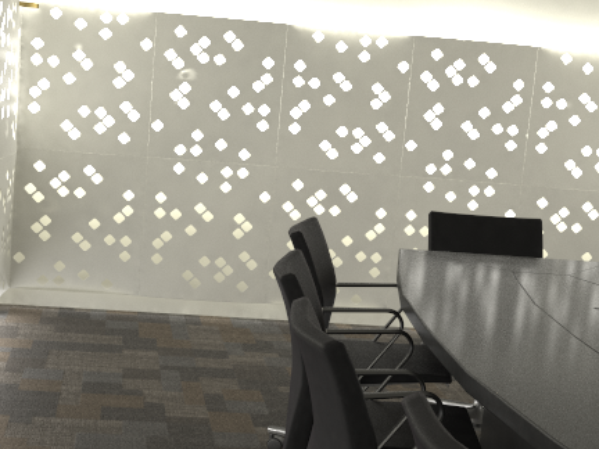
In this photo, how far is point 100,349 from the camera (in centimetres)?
506

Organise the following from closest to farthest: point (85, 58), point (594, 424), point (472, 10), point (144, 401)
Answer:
point (594, 424)
point (144, 401)
point (85, 58)
point (472, 10)

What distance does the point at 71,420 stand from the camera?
4.03 metres

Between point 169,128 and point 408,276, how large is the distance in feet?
7.98

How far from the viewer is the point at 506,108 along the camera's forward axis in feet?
19.8

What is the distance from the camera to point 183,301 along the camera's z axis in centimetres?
593

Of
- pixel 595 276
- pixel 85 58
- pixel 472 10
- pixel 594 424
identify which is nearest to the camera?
pixel 594 424

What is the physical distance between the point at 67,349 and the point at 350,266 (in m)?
1.51

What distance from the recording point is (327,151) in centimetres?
577

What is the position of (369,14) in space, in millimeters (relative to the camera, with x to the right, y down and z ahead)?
(328, -985, 5874)

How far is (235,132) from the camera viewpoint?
5723 millimetres

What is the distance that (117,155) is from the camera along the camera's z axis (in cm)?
563

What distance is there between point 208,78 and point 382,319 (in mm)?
1465

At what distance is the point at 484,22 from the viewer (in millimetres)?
5958

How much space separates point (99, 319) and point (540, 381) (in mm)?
3578

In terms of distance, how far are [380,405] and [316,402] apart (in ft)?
2.95

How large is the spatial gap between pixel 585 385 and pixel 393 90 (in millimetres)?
3568

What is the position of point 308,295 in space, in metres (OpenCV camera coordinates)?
(0.02, 0.18, 3.06)

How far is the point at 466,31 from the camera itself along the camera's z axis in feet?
19.5

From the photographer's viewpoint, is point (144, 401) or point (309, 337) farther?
point (144, 401)

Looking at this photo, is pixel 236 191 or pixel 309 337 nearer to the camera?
pixel 309 337

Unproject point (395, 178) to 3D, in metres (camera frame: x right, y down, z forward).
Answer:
(0.45, -0.22, 5.85)

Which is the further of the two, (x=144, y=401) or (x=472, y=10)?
(x=472, y=10)
